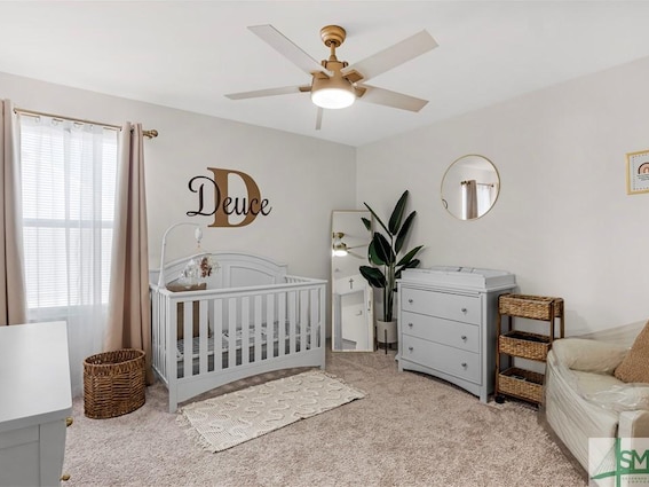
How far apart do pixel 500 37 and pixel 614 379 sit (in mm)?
1999

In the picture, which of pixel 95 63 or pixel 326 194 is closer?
pixel 95 63

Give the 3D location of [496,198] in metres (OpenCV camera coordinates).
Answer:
(1.47, -0.38, 3.12)

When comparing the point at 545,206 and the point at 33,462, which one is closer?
the point at 33,462

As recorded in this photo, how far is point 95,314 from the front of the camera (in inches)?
115

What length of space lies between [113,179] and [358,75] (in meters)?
2.18

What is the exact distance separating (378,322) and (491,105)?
235 centimetres

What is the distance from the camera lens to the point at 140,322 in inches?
116

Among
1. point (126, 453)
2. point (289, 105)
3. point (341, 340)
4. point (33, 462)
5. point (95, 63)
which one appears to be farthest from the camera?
point (341, 340)

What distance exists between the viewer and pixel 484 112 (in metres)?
3.17

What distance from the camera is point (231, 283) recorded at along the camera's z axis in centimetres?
355

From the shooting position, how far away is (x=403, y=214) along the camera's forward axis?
155 inches

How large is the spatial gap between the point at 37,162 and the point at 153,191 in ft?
2.55

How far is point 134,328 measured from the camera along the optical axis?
2933mm

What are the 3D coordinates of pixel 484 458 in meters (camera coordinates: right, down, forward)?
(0.86, 1.16, 1.97)

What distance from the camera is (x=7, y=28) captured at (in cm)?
209

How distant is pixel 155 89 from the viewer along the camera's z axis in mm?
2888

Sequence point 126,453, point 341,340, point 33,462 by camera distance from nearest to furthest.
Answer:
point 33,462
point 126,453
point 341,340

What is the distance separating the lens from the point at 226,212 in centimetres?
357

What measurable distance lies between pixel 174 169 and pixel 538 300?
309 centimetres

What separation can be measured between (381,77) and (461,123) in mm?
1141

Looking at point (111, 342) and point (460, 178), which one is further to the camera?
point (460, 178)

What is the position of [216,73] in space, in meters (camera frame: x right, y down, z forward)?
(-0.73, -1.16, 2.58)
